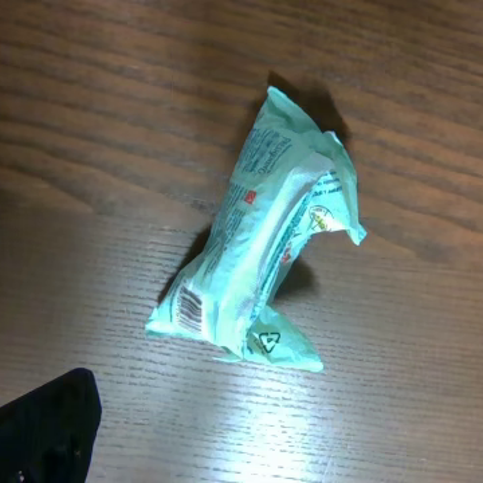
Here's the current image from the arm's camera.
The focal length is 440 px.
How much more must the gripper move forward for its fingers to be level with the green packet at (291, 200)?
8.7 centimetres

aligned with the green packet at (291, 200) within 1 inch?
yes

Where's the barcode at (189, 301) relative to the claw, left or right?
left

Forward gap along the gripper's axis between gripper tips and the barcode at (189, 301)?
8.1 centimetres

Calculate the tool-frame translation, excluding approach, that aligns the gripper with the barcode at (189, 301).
left by 4.6 centimetres and down by 3.0 centimetres

